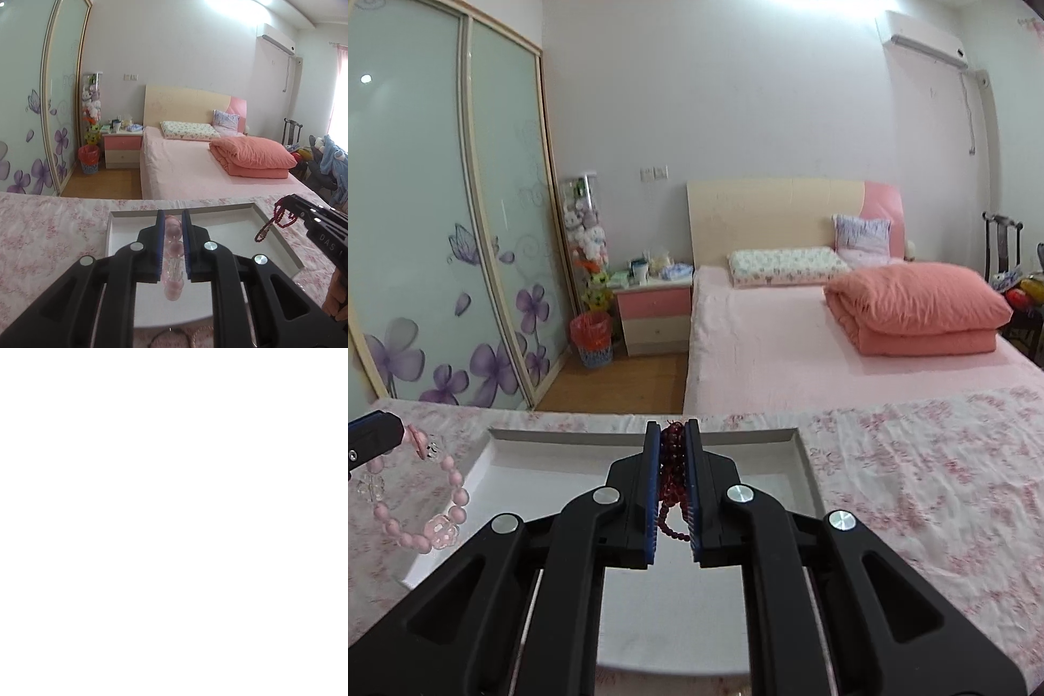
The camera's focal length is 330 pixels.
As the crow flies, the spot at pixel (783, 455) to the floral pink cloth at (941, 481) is 17 cm.
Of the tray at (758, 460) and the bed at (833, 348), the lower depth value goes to the tray.
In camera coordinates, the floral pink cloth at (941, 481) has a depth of 23 cm.
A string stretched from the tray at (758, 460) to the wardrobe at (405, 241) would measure 130 cm.
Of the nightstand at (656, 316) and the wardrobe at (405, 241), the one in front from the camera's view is the wardrobe.
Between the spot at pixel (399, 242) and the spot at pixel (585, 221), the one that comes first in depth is the spot at pixel (399, 242).
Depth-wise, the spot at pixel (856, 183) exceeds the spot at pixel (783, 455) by 153 cm.
